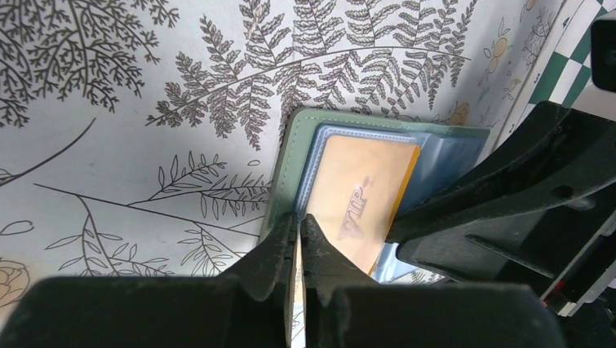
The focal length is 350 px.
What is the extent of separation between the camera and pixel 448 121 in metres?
0.202

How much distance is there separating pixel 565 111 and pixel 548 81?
0.320 feet

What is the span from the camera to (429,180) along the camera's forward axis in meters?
0.195

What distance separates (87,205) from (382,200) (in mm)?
125

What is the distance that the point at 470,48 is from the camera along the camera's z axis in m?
0.181

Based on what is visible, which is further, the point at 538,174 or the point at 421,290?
the point at 538,174

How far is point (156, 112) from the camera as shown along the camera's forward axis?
9.9 centimetres

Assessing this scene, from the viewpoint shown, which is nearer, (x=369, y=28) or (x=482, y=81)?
(x=369, y=28)

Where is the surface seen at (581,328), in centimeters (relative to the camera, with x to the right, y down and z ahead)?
(31.4, 17.8, 40.4)

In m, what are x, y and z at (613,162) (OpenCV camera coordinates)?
(0.133, -0.005, 0.154)

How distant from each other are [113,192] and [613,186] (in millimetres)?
204

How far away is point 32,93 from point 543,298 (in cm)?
22.5

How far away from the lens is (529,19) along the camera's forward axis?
0.204 metres

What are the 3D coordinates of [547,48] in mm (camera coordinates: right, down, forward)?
(160, -84, 235)

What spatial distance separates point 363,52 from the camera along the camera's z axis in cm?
13.7

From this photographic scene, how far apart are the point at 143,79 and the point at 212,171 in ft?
0.125

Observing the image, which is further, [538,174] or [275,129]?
[538,174]

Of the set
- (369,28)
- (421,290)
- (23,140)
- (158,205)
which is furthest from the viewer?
(369,28)

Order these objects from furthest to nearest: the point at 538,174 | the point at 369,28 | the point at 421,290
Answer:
the point at 538,174
the point at 369,28
the point at 421,290

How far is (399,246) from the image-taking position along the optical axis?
17.2 cm

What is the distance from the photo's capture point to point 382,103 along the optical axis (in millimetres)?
158

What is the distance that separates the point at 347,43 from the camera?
130 millimetres

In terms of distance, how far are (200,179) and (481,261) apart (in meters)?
0.146
